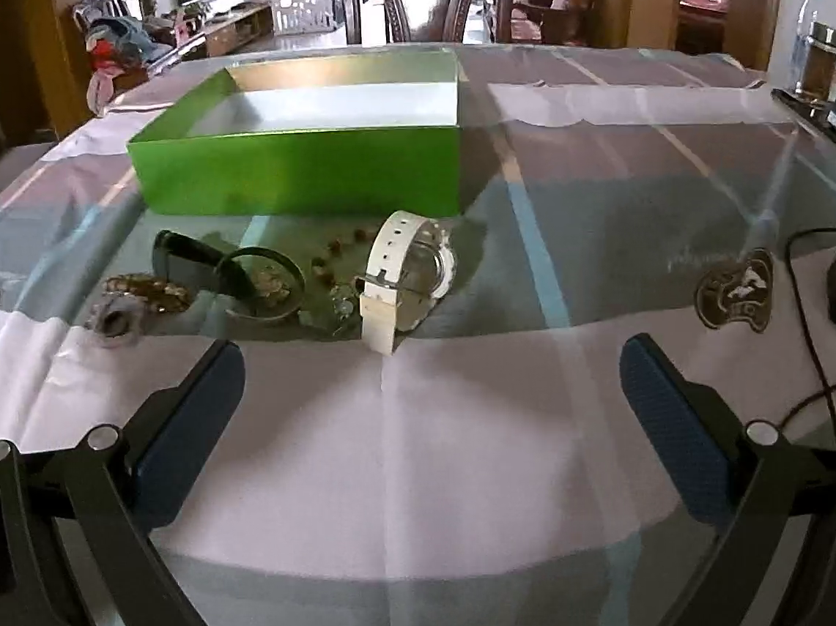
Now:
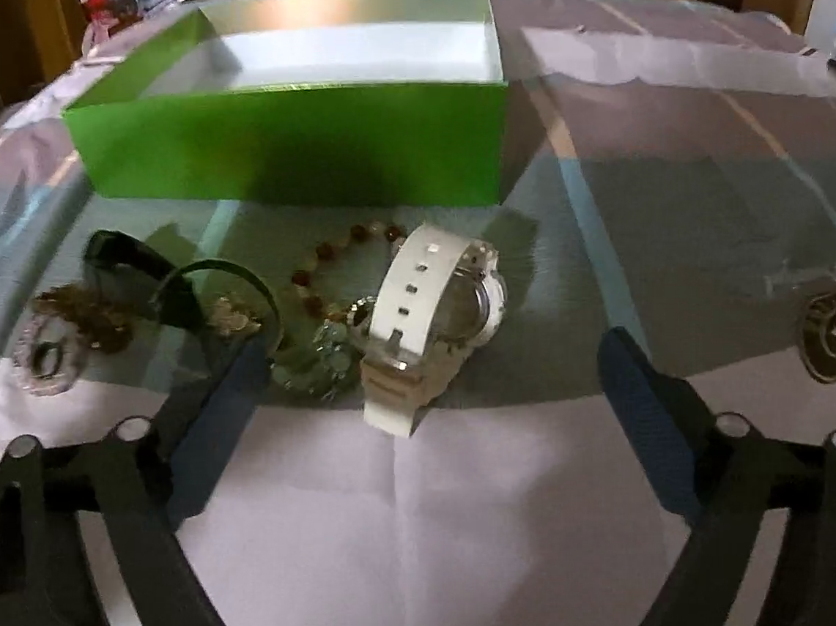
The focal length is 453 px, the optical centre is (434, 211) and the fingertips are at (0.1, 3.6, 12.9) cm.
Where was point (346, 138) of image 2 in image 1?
[348, 167]
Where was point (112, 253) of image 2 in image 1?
[177, 245]
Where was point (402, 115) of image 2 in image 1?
[390, 151]
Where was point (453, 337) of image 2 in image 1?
[422, 291]
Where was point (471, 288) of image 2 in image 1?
[432, 256]
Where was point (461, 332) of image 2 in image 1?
[428, 288]
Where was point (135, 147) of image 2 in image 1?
[183, 174]
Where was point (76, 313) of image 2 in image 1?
[145, 288]
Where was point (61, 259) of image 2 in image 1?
[122, 257]
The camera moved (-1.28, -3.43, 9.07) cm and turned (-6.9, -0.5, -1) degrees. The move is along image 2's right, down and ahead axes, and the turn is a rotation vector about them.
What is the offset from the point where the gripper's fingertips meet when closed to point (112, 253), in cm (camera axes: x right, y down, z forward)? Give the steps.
Match in image 1: (177, 245)
Lens distortion: too large to triangulate
Estimated depth ≈ 18.4 cm
Right of the camera ≈ -16.2 cm
Down from the camera ≈ 2.1 cm
Offset = (right, down, depth) - fingertips = (-16.2, 2.1, 18.4) - (0.1, 3.6, 12.9) = (-16.3, -1.5, 5.5) cm
Is that point where the fingertips would close? no
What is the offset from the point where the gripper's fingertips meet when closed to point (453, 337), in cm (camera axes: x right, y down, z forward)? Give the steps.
Match in image 1: (422, 291)
Lens distortion: small
Corrected for the turn = (422, 291) rotated by (6.9, 0.5, 1) degrees = (425, 235)
Shift in y = 235 - 337 = -102 px
Pixels from centre = 235 - 211 = 24 px
Depth = (focal length · move down - pixels from centre · move ahead) / shift = (453 · (-3.43) - 24 · 9.07) / (-102) = (-1553.79 - 217.68) / (-102) = -1771.47 / (-102) = 17.4 cm
Right of the camera ≈ 0.7 cm
Down from the camera ≈ 5.0 cm
Offset = (right, down, depth) - fingertips = (0.7, 5.0, 17.4) - (0.1, 3.6, 12.9) = (0.6, 1.4, 4.5) cm
Is that point where the fingertips would close? no
